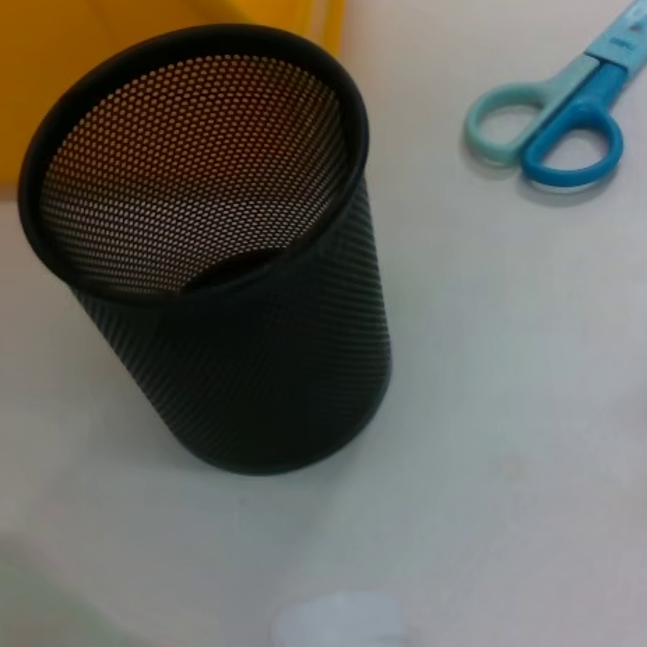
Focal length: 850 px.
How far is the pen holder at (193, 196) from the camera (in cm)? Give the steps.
True size ≈ 12.5 cm
Opposite edges: (180, 31), (223, 466)
Size in the image = √((223 − 180)² + (466 − 31)²) = 437 px
Depth = focal length × true size / size in the image = 850 × 12.5 / 437 = 24.3 cm
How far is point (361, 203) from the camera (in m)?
0.191
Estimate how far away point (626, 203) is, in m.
0.278
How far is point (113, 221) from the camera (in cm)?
24.5
